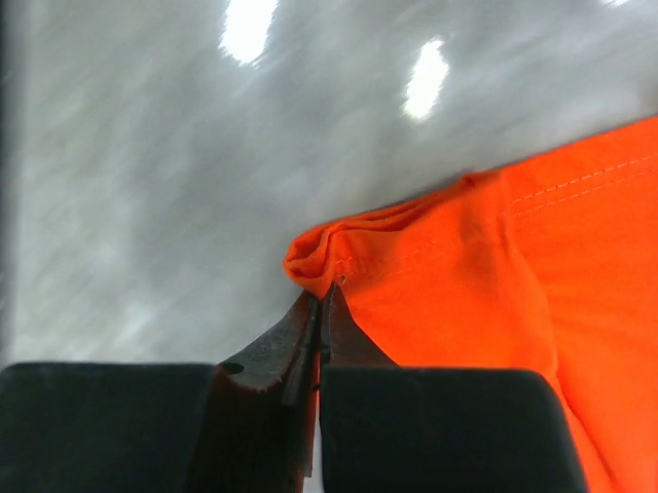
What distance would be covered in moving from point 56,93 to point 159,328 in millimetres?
89

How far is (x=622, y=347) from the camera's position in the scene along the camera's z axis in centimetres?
15.0

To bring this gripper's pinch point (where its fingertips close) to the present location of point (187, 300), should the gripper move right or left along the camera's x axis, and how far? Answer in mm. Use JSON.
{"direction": "left", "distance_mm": 52}

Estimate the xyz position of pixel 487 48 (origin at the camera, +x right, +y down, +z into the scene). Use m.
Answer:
(0.047, -0.061, 0.125)

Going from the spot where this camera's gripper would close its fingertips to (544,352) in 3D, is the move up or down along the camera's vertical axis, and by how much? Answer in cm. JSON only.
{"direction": "down", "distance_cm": 2.1}

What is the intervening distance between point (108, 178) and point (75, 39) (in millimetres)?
44

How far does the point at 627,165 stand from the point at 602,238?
2.6cm

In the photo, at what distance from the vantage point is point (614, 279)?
0.469ft

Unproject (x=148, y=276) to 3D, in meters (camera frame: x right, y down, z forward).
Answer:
(-0.071, 0.012, 0.151)

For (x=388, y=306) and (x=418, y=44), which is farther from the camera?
(x=388, y=306)

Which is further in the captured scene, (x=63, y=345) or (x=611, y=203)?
(x=63, y=345)

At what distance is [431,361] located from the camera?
0.493ft

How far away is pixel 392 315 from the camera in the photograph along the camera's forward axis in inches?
5.77

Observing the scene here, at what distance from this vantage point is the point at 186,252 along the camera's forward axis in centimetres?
14.8

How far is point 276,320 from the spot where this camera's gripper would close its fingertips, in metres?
0.023

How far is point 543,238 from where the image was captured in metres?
0.141

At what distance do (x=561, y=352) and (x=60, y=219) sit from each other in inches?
7.52

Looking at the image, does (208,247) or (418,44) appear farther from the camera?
(208,247)

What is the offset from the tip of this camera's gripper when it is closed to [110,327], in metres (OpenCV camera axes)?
(-0.084, 0.014, 0.009)

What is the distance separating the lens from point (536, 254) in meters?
0.142

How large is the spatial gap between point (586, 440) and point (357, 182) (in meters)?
0.141

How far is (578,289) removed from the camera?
145 millimetres

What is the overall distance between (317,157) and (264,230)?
0.105 feet

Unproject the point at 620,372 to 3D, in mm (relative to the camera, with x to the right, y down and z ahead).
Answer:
(109, 49, 153)

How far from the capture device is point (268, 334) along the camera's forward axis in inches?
3.85
